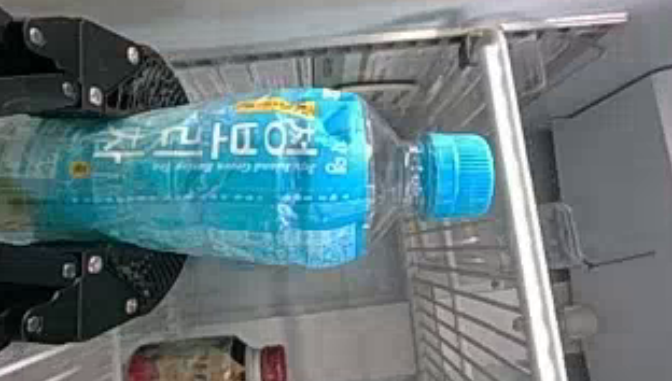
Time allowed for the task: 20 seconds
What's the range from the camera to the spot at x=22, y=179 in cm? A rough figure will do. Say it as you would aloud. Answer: thirteen centimetres
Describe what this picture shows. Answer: A black gripper holds a plastic drink bottle on its side above a metal wire rack, with another container lying lower down.
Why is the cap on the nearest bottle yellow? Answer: It isn't yellow; it's blue.
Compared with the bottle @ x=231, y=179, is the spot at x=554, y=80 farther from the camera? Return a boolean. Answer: true
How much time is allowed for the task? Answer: 20 seconds
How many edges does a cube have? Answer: Twelve edges
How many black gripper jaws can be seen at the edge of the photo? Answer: There are two black gripper jaws.
